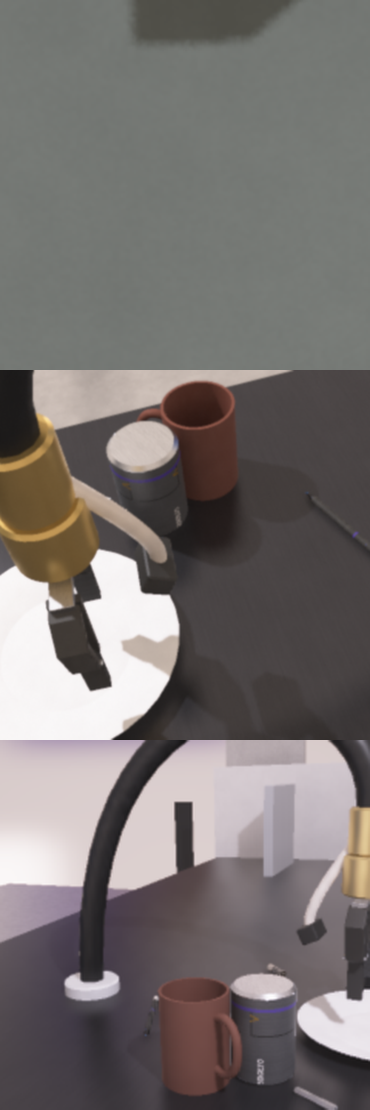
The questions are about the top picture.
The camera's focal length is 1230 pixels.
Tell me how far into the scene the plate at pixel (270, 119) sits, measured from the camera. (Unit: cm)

12.3 centimetres

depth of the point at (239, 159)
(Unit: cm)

12.5 centimetres

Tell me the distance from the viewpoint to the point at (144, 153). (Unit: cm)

12.6 centimetres

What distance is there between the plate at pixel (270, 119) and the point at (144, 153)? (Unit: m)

0.013 metres

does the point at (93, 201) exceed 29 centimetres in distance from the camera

No

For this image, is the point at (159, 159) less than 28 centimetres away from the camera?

Yes

